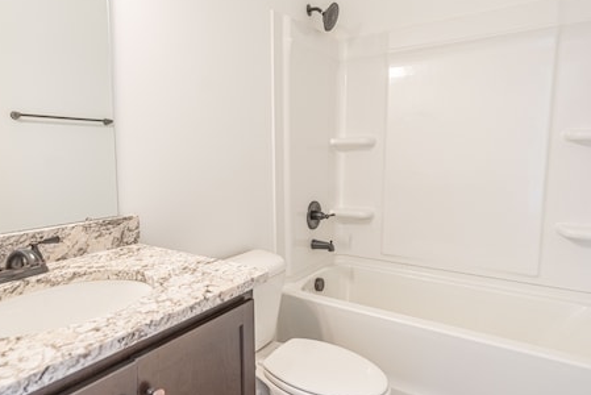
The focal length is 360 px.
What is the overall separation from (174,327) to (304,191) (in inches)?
56.6

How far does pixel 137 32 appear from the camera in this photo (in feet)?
3.82

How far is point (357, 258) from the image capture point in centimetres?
244

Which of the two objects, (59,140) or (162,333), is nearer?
(162,333)

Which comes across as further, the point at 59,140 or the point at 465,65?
the point at 465,65

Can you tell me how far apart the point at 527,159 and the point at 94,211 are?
1993 millimetres

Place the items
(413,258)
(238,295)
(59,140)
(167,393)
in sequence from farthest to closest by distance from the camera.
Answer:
(413,258), (59,140), (238,295), (167,393)

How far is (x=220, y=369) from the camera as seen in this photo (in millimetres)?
801

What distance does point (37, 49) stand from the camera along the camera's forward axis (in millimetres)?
950

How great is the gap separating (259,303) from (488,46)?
68.1 inches

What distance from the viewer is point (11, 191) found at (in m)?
0.89

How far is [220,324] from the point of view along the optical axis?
785mm

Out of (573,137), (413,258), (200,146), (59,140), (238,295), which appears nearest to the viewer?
(238,295)

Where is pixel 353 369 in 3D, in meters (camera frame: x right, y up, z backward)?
(0.20, -0.62, -1.35)

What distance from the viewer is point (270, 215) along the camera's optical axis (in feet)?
5.99

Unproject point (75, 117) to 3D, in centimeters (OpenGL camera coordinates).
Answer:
(-67, 24, -104)

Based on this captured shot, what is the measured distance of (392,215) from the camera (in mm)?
2303

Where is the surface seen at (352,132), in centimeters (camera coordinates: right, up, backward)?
(35, 42, -239)

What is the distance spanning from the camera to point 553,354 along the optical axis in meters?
1.44

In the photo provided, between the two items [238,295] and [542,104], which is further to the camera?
[542,104]

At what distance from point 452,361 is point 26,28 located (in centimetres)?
190

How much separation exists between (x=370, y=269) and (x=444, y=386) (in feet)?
2.73

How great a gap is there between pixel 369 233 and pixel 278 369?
1.24m
